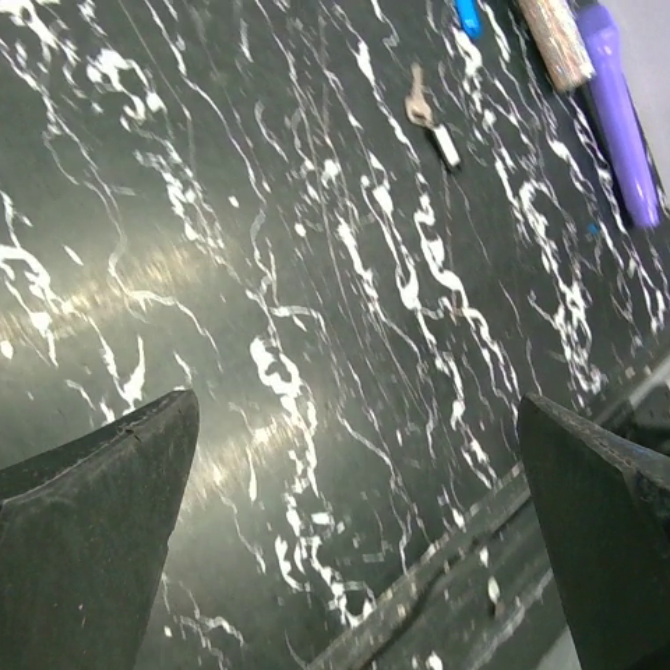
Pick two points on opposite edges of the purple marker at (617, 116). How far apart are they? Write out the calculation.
Actual size ≈ 3.8 cm
Endpoints: (599, 121), (634, 113)
Size in the image = √((634 - 599)² + (121 - 113)²) = 36 px
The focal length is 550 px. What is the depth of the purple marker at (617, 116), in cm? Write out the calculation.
Depth = focal length · actual size / size in the image = 550 · 3.8 / 36 = 58.1 cm
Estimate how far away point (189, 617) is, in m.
0.310
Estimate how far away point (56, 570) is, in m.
0.082
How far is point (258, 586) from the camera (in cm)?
33.5
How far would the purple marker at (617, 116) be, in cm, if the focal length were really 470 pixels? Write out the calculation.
Depth = focal length · actual size / size in the image = 470 · 3.8 / 36 = 49.6 cm
